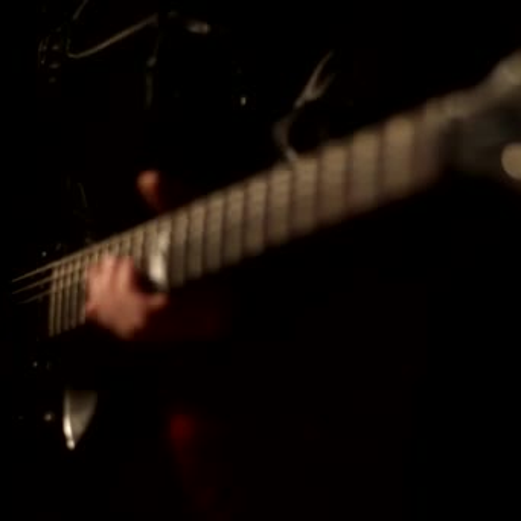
What's the distance from my viewpoint to the guitar neck at pixel (256, 214)? No need to be exact. Write numbers in words.
=> one thousand seventeen millimetres
is the camera less than 520 millimetres away from the spot at pixel (462, 139)
Reply YES or NO.
=> NO
From the camera, how far is the spot at pixel (293, 8)? No need to be exact. Write numbers in words.
=> one thousand two hundred nine millimetres
What's the depth of the spot at pixel (354, 415) in this frame? No need to be exact. Write numbers in words.
=> one thousand ninety-nine millimetres
Please report the distance between the lens and the spot at pixel (229, 60). No need to be exact. Write numbers in words.
=> one thousand two hundred forty-nine millimetres
Please determine how far apart the guitar neck at pixel (256, 214) and the spot at pixel (354, 415) are. No need to be exact. Write numbers in words.
=> one hundred eighty-five millimetres
